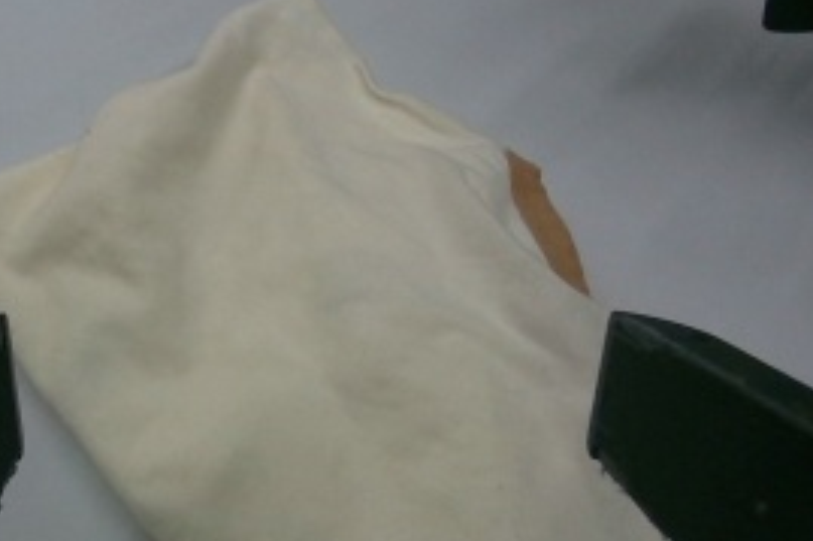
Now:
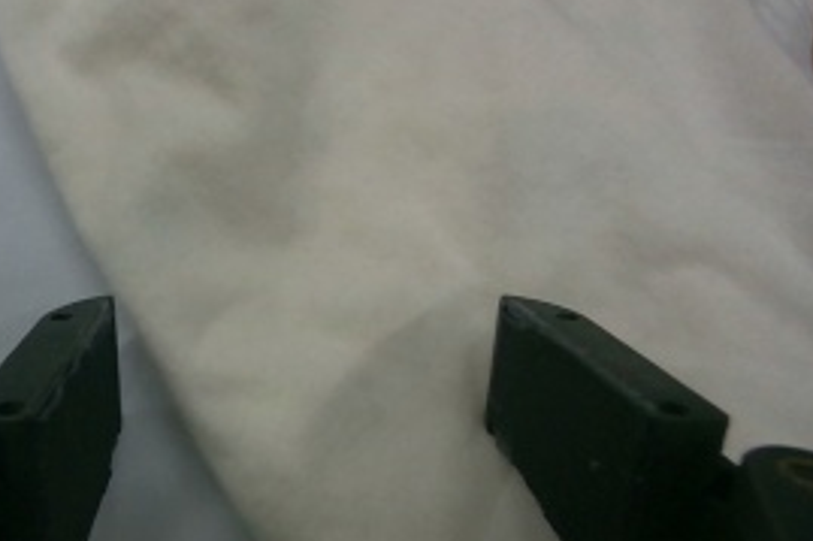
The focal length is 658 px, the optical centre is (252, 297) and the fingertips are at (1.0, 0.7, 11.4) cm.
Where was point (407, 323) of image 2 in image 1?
[275, 407]
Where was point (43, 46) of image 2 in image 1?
out of view
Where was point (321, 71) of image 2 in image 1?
[192, 252]
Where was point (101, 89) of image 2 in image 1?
[41, 285]
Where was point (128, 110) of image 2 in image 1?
[63, 297]
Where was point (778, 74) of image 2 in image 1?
[477, 215]
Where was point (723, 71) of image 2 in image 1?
[448, 218]
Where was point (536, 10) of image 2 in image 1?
[327, 190]
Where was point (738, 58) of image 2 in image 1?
[455, 209]
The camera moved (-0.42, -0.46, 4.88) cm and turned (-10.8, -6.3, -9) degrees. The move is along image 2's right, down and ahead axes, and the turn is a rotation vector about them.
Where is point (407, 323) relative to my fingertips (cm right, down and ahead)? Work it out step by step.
Match in image 1: (275, 407)
Lens distortion: small
With the camera's turn undone = (275, 407) rotated by (10.8, 6.3, 9) degrees = (339, 291)
Parallax in x = 339 − 407 = -68 px
Pixels from centre = 339 − 252 = 87 px
Depth = (focal length × move right − pixels from centre × move ahead) ÷ parallax = (658 × (-0.42) − 87 × 4.88) ÷ (-68) = (-276.36 − 424.56) ÷ (-68) = -700.92 ÷ (-68) = 10.3 cm
Right of the camera = (x − centre x) × depth ÷ focal length = (407 − 252) × 10.3 ÷ 658 = 2.4 cm
Down from the camera = (y − centre y) × depth ÷ focal length = (323 − 297) × 10.3 ÷ 658 = 0.4 cm
From the fingertips = (right, down, depth) − fingertips = (2.4, 0.4, 10.3) − (1.0, 0.7, 11.4) = (1.4, -0.3, -1.1) cm
Would closing now pinch that exact spot? yes
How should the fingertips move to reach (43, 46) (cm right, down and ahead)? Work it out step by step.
Match in image 1: out of view, so can't triangulate
Depth by eye ≈ 12.6 cm
Right of the camera = (x − centre x) × depth ÷ focal length = (43 − 252) × 12.6 ÷ 658 = -4.0 cm
Down from the camera = (y − centre y) × depth ÷ focal length = (46 − 297) × 12.6 ÷ 658 = -4.8 cm
From the fingertips = (right, down, depth) − fingertips = (-4.0, -4.8, 12.6) − (1.0, 0.7, 11.4) = (-5.0, -5.5, 1.2) cm
Would closing now pinch that exact spot? no
